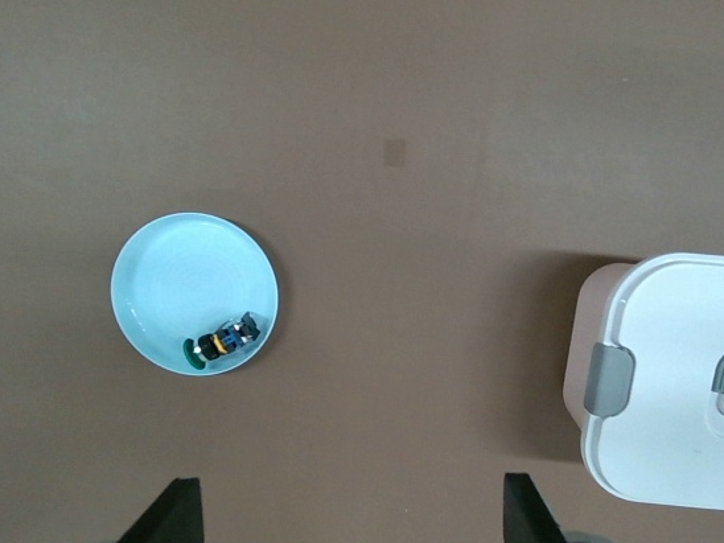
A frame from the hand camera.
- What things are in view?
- A plate, a small toy figure, a lidded container and gripper fingers
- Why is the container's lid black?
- It isn't black; the lid is white.
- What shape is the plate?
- Round
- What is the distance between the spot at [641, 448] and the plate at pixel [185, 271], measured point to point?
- I'd say 50.2 cm.
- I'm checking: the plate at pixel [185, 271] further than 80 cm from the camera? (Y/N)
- N
